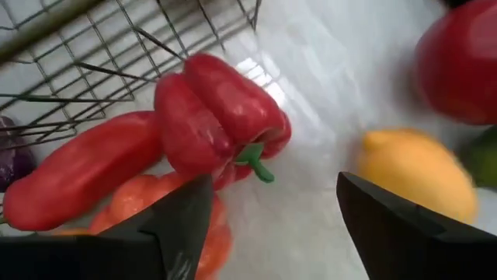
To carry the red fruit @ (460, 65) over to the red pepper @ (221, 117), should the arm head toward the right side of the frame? no
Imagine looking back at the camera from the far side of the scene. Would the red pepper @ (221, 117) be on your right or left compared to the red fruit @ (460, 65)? right
